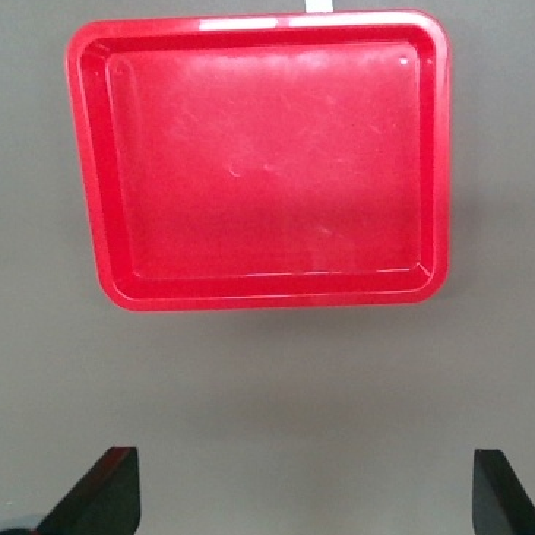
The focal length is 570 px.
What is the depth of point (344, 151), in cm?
53.0
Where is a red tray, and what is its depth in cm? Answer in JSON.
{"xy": [262, 37], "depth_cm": 49.1}
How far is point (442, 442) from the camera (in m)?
0.612
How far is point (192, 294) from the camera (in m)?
0.544
